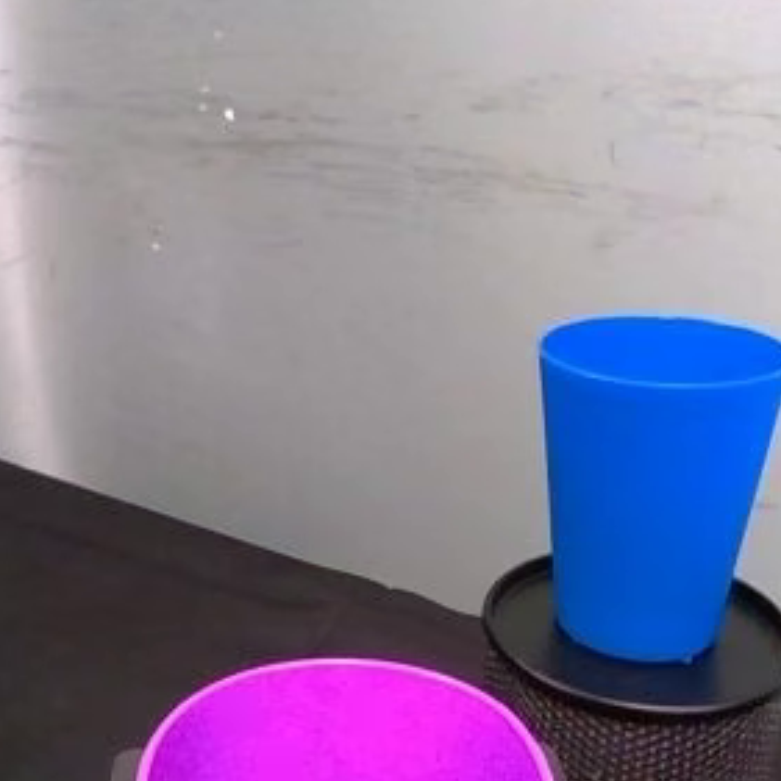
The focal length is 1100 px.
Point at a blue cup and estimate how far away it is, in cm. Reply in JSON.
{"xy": [657, 404], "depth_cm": 25.9}
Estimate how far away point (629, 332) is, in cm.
30.9
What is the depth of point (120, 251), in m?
0.966
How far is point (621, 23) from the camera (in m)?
0.655
